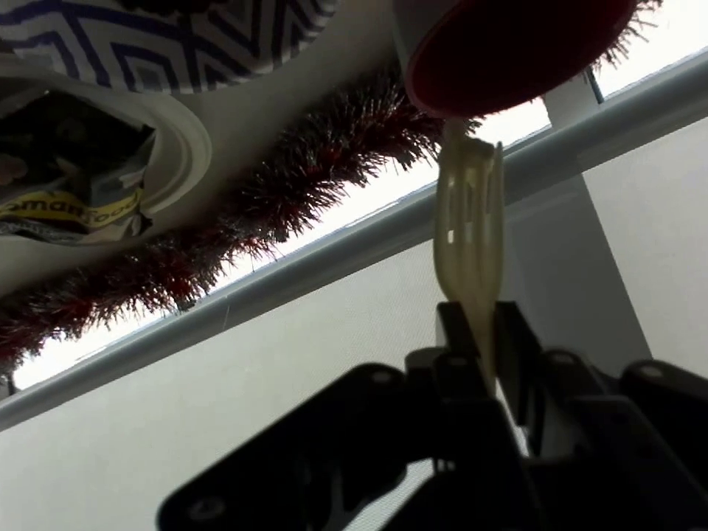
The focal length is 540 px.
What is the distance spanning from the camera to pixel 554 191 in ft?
1.583

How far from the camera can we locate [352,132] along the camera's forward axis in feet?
1.337

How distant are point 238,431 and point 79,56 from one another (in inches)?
20.75

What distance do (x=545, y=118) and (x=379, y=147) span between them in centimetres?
20.8

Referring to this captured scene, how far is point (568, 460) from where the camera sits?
0.094 meters

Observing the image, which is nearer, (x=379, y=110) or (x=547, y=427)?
(x=547, y=427)

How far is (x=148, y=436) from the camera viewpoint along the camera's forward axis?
781 millimetres

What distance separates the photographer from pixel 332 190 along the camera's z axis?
1.487 feet

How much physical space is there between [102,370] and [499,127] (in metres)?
0.673

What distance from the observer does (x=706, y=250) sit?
1.370ft

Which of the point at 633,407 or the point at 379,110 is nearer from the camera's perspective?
the point at 633,407

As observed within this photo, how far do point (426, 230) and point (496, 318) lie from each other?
388 mm

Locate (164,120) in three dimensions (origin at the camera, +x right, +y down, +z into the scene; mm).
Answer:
(-119, -91, 347)

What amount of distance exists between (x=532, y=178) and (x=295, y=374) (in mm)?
349

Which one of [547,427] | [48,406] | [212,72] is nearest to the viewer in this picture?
[547,427]

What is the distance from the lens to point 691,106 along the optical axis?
0.414 metres

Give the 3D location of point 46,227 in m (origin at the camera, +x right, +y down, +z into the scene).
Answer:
(-0.200, -0.025, 0.366)

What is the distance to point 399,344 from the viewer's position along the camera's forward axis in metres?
0.568

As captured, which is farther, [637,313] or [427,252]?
[427,252]

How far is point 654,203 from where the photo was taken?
0.438 metres

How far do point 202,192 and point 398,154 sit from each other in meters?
0.180

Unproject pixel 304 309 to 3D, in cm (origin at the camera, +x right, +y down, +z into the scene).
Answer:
(-5.8, 5.1, 63.5)

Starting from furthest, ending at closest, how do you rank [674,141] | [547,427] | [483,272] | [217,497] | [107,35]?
1. [674,141]
2. [107,35]
3. [483,272]
4. [547,427]
5. [217,497]
